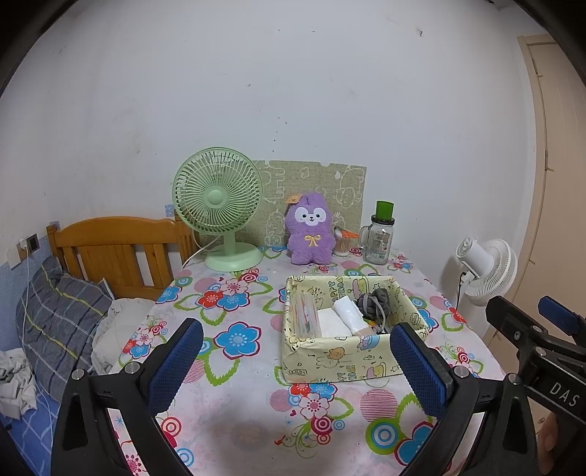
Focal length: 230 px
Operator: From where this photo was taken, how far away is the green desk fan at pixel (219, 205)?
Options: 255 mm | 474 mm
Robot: 474 mm
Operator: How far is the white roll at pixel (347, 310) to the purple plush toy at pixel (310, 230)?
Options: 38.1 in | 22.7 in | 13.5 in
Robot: 13.5 in
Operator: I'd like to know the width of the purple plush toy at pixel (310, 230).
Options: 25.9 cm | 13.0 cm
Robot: 13.0 cm
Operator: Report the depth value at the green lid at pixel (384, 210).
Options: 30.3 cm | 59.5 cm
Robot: 59.5 cm
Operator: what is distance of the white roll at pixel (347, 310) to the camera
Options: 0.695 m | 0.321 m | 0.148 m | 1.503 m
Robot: 0.321 m
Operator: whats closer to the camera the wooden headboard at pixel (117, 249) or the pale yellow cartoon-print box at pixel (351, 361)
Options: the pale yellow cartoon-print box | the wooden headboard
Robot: the pale yellow cartoon-print box
